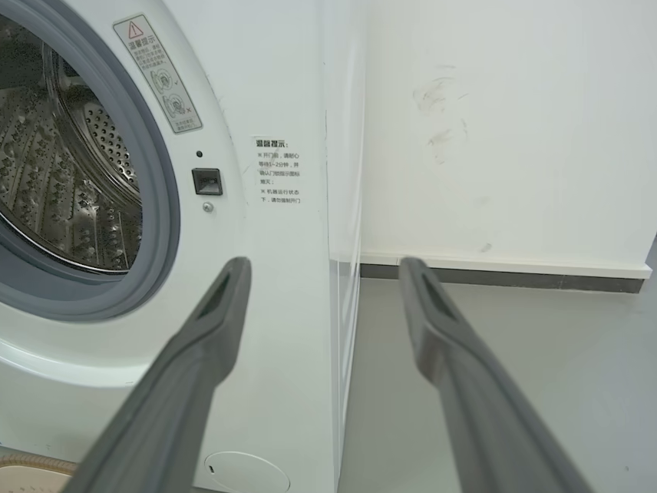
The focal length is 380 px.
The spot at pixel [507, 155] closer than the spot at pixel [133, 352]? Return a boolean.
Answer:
false
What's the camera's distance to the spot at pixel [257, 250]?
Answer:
around 0.307 metres
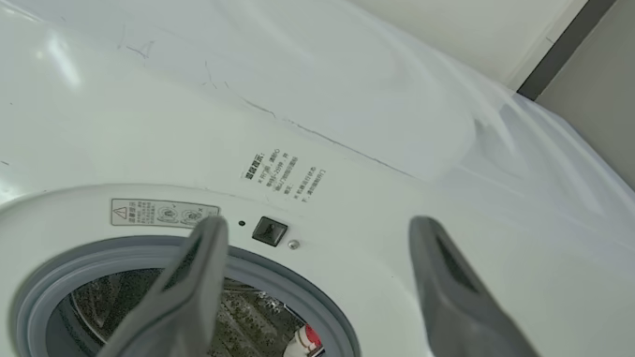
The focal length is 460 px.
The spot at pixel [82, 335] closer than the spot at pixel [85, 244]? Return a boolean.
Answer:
false
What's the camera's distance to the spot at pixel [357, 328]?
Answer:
around 0.427 metres
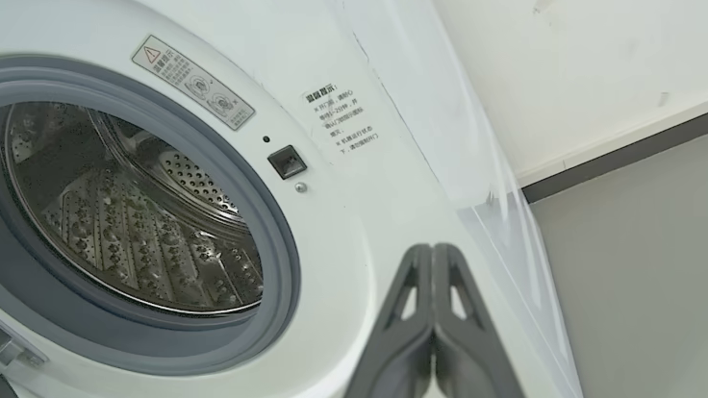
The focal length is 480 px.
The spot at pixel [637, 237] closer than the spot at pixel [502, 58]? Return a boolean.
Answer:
true
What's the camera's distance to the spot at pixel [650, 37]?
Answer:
around 0.789 metres
